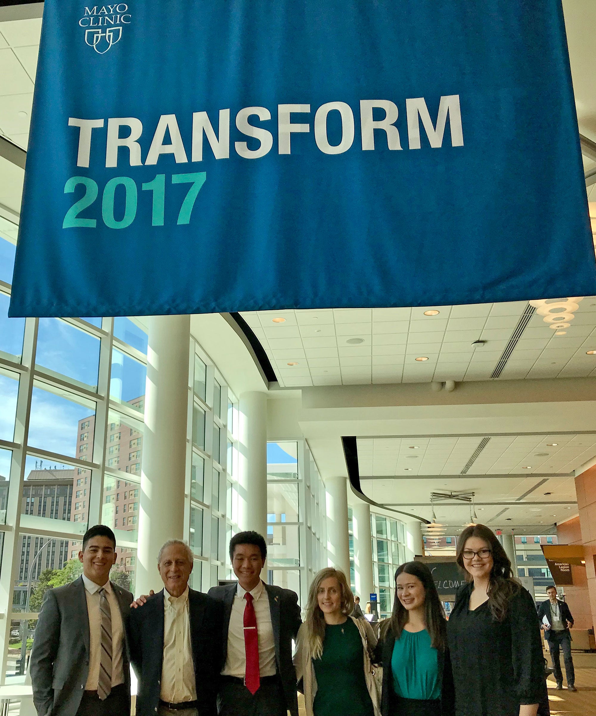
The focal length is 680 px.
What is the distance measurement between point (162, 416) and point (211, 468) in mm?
4832

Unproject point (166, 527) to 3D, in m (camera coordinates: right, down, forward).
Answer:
(-1.41, 1.82, 7.29)

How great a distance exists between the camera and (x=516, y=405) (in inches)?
527

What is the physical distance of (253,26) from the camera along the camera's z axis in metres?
2.39

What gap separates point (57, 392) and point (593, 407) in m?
10.3

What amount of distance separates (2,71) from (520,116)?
4.75m

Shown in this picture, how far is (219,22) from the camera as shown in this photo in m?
2.42

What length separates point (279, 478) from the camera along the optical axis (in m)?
16.8

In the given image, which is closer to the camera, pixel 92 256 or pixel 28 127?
pixel 92 256

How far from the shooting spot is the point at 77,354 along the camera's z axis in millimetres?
8094

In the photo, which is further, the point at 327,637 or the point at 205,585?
the point at 205,585

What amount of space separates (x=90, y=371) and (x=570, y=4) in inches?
247

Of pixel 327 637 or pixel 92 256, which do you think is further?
pixel 327 637

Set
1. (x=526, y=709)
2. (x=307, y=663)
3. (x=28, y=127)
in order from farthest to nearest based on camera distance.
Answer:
(x=28, y=127) > (x=307, y=663) > (x=526, y=709)

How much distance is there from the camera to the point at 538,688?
2.69m

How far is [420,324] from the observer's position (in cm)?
1060

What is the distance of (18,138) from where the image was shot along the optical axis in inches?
253

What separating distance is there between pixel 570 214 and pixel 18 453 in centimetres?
616

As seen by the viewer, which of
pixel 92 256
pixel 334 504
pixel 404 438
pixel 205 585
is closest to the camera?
pixel 92 256

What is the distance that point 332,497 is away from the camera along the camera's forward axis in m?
21.1

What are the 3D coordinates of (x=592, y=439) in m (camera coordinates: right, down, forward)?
(6.98, 1.92, 16.16)

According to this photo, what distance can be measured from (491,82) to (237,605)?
260 centimetres

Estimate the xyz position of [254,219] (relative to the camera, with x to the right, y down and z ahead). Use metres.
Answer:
(-0.14, -0.45, 2.21)
